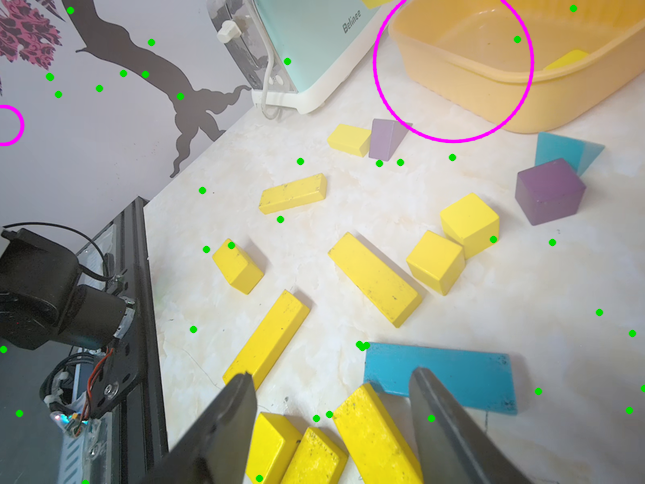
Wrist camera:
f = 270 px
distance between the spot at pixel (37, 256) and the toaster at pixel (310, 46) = 39.5 centimeters
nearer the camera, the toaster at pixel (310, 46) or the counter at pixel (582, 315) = the counter
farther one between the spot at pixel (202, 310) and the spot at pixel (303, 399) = the spot at pixel (202, 310)
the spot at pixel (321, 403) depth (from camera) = 21.4 centimeters
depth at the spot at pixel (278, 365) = 24.6 centimeters
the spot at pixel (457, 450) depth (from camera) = 6.3 centimeters
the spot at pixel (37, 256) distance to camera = 28.9 centimeters
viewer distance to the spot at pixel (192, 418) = 26.3 centimeters
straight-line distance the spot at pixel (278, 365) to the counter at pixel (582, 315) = 22.5 centimeters
